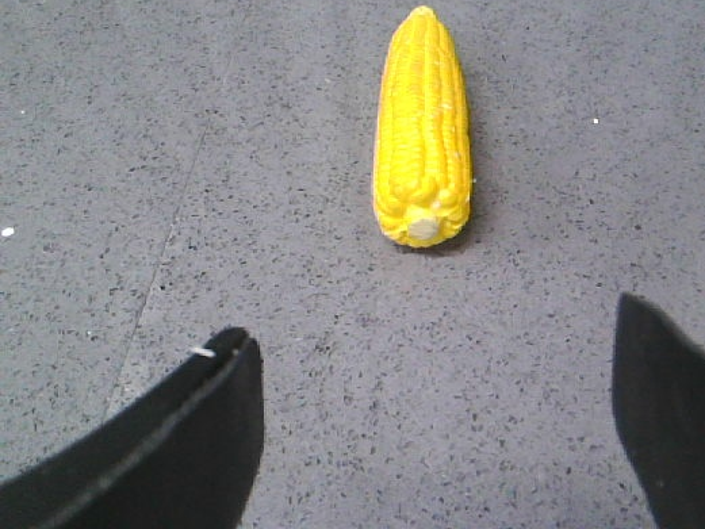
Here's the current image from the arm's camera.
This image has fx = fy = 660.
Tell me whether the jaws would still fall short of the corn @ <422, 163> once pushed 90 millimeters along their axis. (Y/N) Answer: Y
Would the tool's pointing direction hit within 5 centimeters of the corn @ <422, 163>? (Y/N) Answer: Y
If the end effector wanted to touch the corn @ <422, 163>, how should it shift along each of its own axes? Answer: left 7 millimeters, down 24 millimeters, forward 187 millimeters
